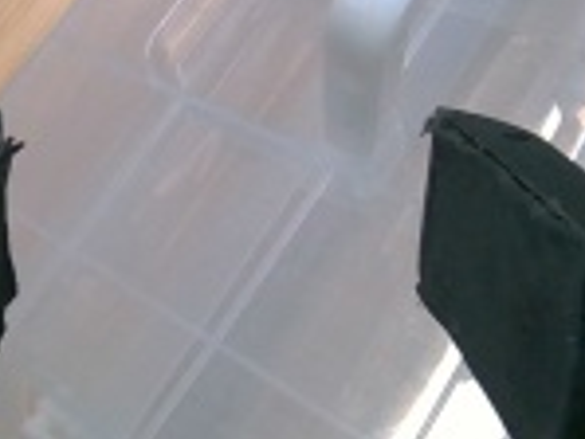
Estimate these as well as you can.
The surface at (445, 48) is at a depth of 16.1 inches.
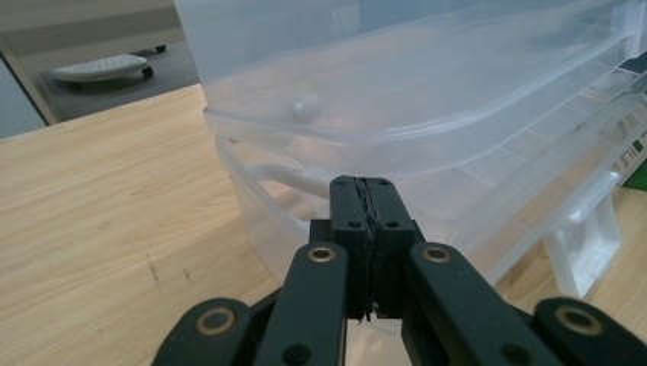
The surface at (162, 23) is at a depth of 49.3 inches.
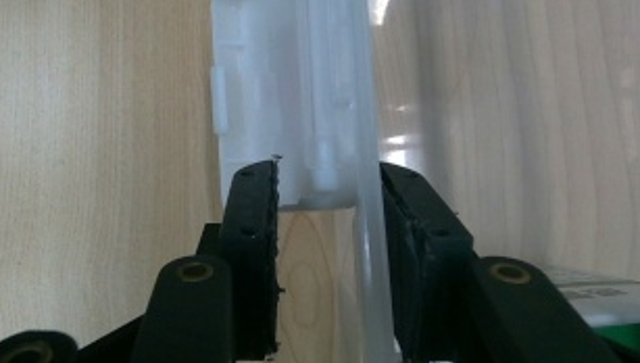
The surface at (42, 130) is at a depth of 6.9 inches.
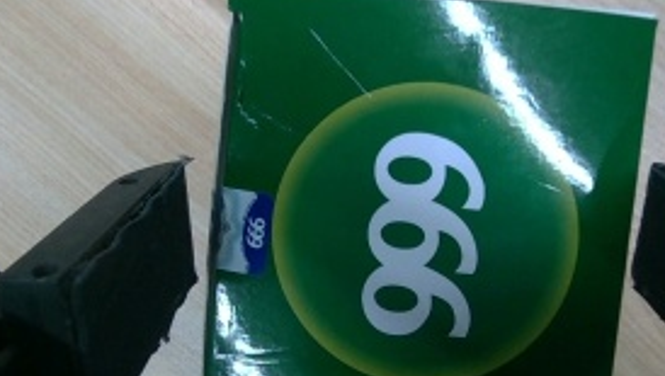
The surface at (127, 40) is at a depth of 6.8 inches.
